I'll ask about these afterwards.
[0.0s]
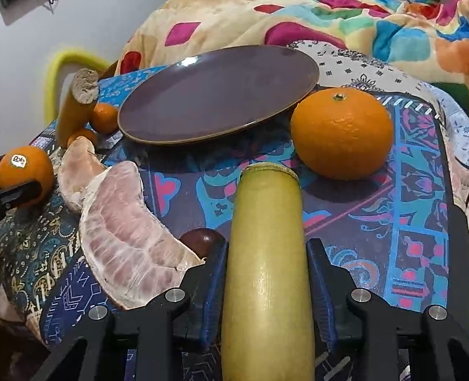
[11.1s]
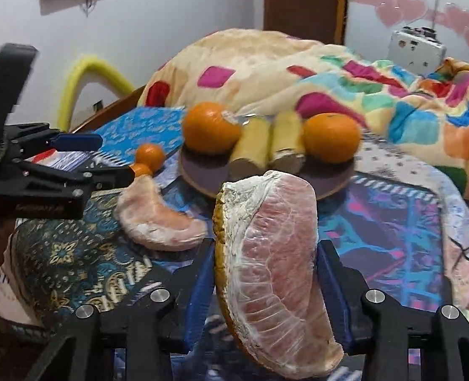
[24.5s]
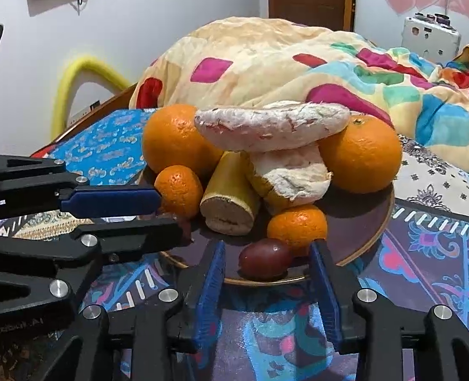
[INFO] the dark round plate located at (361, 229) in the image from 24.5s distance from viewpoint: 14.4 cm
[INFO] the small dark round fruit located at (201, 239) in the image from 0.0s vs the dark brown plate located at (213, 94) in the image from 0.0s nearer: the small dark round fruit
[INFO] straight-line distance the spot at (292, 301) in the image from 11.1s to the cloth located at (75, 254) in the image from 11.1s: 19.8 cm
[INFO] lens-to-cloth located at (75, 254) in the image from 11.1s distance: 20.1 cm
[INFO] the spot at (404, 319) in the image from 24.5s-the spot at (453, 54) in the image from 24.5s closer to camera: the spot at (404, 319) in the image from 24.5s
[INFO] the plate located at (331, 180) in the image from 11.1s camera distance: 24.0 cm
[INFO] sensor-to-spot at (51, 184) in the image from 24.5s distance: 11.7 cm
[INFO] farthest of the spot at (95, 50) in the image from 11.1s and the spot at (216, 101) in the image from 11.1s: the spot at (95, 50) in the image from 11.1s
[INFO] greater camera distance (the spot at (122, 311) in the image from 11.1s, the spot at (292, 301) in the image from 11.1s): the spot at (292, 301) in the image from 11.1s
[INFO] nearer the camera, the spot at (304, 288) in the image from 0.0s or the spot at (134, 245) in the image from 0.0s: the spot at (304, 288) in the image from 0.0s
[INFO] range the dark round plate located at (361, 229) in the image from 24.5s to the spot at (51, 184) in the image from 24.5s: 18.1 cm
